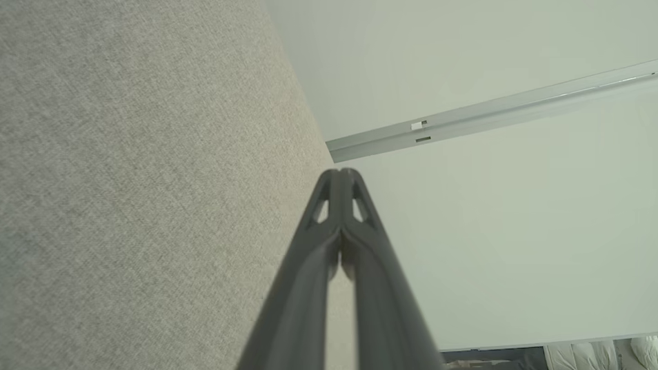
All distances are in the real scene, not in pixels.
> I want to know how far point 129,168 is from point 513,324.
approximately 139.5 cm
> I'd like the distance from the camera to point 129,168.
approximately 16.6 cm
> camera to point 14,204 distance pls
approximately 12.1 cm
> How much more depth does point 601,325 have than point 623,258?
approximately 19.9 cm
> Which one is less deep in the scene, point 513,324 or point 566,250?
point 566,250
